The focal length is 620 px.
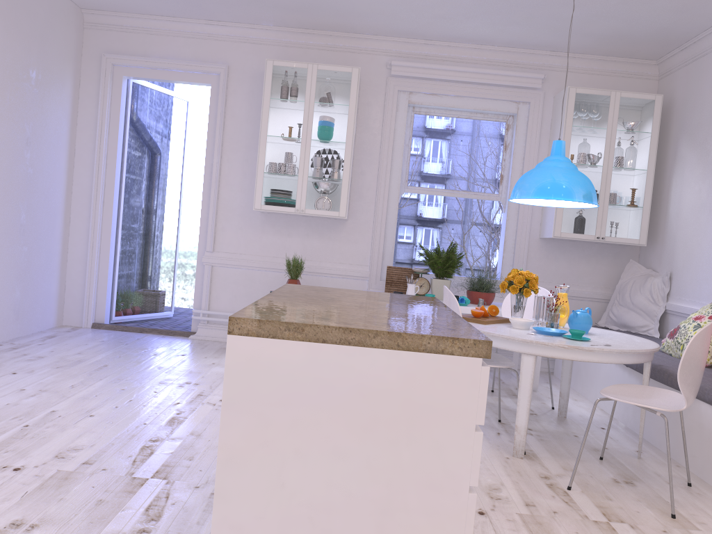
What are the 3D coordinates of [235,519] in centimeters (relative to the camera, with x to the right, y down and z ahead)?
(-30, 63, 154)

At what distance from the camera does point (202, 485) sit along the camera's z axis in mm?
2525

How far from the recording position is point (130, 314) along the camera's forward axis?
20.7 feet

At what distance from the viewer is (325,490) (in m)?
1.54

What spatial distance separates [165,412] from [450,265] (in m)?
2.69

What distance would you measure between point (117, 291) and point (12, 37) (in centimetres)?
247

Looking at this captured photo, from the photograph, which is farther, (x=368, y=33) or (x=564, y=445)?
(x=368, y=33)

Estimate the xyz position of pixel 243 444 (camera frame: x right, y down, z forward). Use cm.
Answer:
(-28, 44, 153)

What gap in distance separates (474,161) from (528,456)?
3.30 meters

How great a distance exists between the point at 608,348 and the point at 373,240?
2941 millimetres

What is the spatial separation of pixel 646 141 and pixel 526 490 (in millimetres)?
3717

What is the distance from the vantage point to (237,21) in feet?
18.3

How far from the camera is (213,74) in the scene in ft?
18.9

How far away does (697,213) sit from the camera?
190 inches

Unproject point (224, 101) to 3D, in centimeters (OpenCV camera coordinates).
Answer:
(-121, -153, 570)

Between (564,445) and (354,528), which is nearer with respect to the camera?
(354,528)

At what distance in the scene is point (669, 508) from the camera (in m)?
2.74

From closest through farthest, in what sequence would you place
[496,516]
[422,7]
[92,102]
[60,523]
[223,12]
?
[60,523]
[496,516]
[422,7]
[223,12]
[92,102]

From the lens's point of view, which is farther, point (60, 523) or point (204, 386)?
point (204, 386)

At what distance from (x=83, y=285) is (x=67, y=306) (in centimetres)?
26

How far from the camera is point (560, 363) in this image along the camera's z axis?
17.9 ft

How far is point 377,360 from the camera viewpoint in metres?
1.52

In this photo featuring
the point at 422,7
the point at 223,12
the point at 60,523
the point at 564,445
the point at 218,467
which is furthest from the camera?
the point at 223,12
